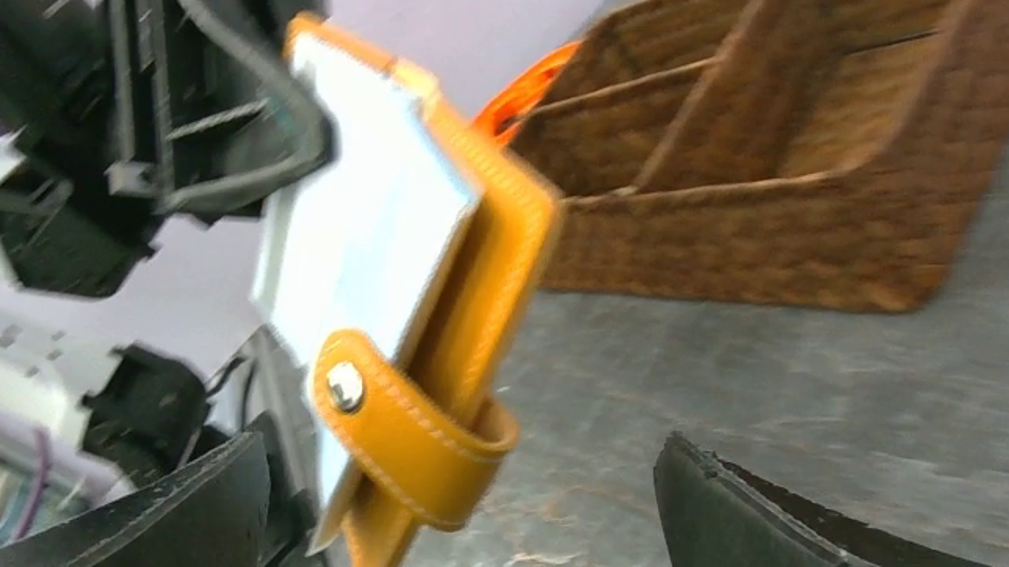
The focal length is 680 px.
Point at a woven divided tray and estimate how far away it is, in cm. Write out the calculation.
Location: (768, 130)
Edges: (517, 151), (1000, 151)
Span in pixels = 1000 - 517 = 483 px
True span: about 27.2 cm
Depth = focal length * true span / span in pixels = 680 * 27.2 / 483 = 38.3 cm
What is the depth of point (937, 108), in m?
0.25
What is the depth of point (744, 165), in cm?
36.1
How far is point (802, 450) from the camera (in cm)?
27.4
